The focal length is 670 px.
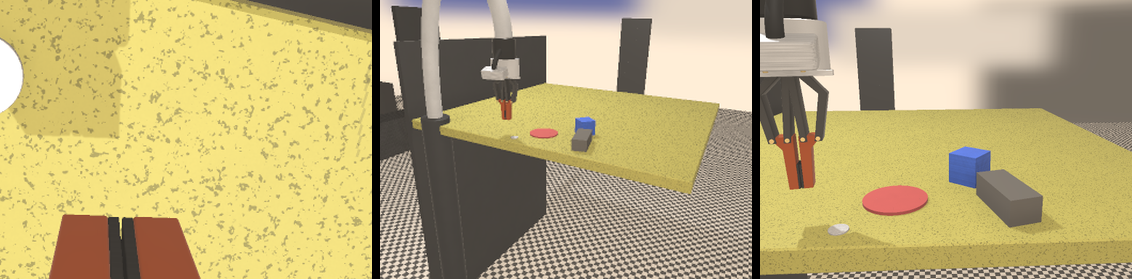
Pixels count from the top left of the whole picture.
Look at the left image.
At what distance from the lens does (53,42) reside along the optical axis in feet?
0.566

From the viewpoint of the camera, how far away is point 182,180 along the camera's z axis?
7.41 inches

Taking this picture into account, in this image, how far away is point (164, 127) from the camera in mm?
183

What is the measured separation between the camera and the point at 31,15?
6.68 inches

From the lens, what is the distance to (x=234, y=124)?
18.5 centimetres

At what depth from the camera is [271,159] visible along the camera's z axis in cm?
19.0

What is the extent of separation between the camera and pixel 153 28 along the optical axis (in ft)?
0.573

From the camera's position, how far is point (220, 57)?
0.588ft

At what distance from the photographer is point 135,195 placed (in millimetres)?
188
